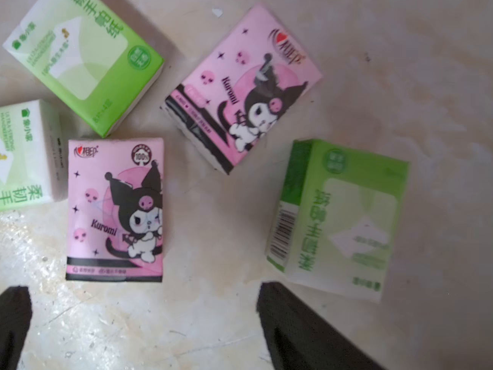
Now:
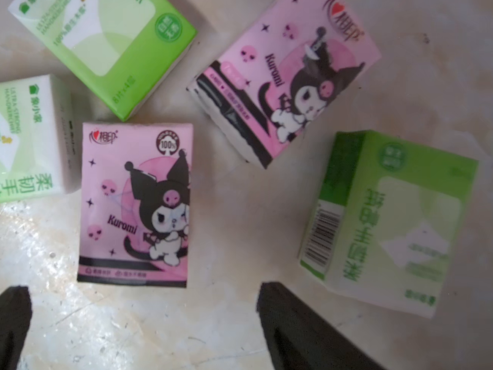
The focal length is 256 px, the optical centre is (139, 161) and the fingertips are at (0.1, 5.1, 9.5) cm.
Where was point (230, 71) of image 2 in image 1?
[193, 93]
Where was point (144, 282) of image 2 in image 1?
[124, 277]
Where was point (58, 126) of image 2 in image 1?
[47, 144]
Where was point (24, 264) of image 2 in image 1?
[19, 268]
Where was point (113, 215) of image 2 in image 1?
[96, 219]
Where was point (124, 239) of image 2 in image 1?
[105, 240]
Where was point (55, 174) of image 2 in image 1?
[45, 185]
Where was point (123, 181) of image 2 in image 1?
[104, 189]
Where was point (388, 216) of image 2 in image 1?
[334, 213]
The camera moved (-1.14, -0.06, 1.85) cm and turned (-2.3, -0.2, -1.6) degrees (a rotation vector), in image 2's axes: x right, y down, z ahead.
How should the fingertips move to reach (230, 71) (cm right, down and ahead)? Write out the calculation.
Match in image 1: (193, 93)
Lens distortion: small
Without the rotation = (193, 93) rotated by (2.3, 0.2, 1.6) degrees = (197, 83)
Parallax in x = 197 - 230 = -33 px
Pixels from centre = 197 - 139 = 58 px
Depth = (focal length · move right - pixels from centre · move ahead) / parallax = (256 · (-1.14) - 58 · 1.85) / (-33) = (-291.84 - 107.3) / (-33) = -399.14 / (-33) = 12.1 cm
Right of the camera ≈ 4.3 cm
Down from the camera ≈ -3.9 cm
From the fingertips = (right, down, depth) - fingertips = (4.3, -3.9, 12.1) - (0.1, 5.1, 9.5) = (4.2, -9.0, 2.6) cm
Would closing now pinch that exact spot? no
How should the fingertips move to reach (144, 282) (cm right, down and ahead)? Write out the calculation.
Match in image 1: (124, 277)
Lens distortion: small
Without the rotation = (124, 277) rotated by (2.3, 0.2, 1.6) degrees = (122, 264)
Parallax in x = 122 - 144 = -22 px
Pixels from centre = 122 - 139 = -17 px
Depth = (focal length · move right - pixels from centre · move ahead) / parallax = (256 · (-1.14) - (-17) · 1.85) / (-22) = (-291.84 - (-31.45)) / (-22) = -260.39 / (-22) = 11.8 cm
Right of the camera ≈ 0.3 cm
Down from the camera ≈ 5.2 cm
From the fingertips = (right, down, depth) - fingertips = (0.3, 5.2, 11.8) - (0.1, 5.1, 9.5) = (0.2, 0.1, 2.3) cm
Would closing now pinch that exact spot? no
